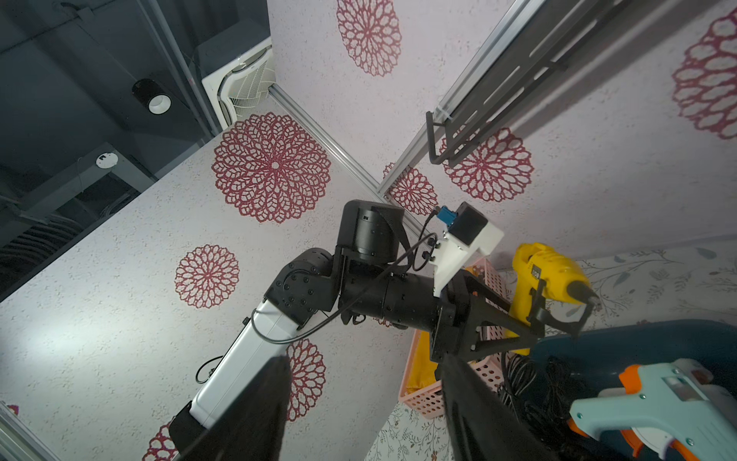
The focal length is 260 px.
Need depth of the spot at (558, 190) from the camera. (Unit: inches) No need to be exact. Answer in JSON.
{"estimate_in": 20}

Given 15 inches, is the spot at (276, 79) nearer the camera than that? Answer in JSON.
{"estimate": false}

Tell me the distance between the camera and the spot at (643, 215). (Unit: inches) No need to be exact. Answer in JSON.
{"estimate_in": 17}

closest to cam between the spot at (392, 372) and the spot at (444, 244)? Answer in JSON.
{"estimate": "spot at (444, 244)"}

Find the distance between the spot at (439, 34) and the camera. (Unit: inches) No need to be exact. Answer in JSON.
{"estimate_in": 18}

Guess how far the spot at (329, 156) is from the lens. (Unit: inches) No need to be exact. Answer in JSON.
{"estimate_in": 37}

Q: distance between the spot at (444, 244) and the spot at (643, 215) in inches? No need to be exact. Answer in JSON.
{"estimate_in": 17}

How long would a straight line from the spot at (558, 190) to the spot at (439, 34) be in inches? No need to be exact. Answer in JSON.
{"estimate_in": 14}

